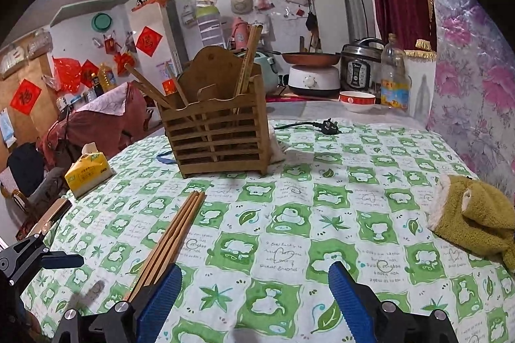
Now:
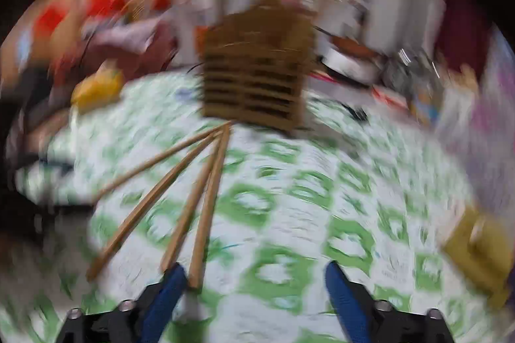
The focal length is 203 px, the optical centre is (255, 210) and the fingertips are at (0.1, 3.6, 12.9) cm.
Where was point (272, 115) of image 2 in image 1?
[244, 160]
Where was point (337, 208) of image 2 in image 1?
[316, 232]
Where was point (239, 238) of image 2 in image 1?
[232, 282]
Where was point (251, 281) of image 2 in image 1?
[247, 316]
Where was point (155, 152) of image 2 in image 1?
[149, 221]
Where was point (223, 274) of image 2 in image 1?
[223, 314]
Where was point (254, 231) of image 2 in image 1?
[244, 273]
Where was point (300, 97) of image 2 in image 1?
[268, 132]
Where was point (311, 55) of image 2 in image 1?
[263, 91]
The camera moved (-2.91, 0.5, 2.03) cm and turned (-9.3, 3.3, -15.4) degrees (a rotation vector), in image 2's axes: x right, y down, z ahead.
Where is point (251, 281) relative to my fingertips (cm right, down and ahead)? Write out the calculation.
Same point in image 1: (247, 316)
Lens distortion: too large to triangulate
Depth by eye ≈ 12.4 cm
Right of the camera ≈ -0.2 cm
Down from the camera ≈ 4.6 cm
Offset = (right, down, depth) − fingertips = (-0.2, 4.6, 12.4) − (0.1, 3.6, 12.9) = (-0.3, 1.0, -0.5) cm
Between the fingers? yes
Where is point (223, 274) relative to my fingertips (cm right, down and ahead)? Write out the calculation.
Same point in image 1: (223, 314)
Lens distortion: too large to triangulate
Depth by eye ≈ 12.6 cm
Right of the camera ≈ -2.1 cm
Down from the camera ≈ 4.2 cm
Offset = (right, down, depth) − fingertips = (-2.1, 4.2, 12.6) − (0.1, 3.6, 12.9) = (-2.2, 0.6, -0.3) cm
Between the fingers? maybe
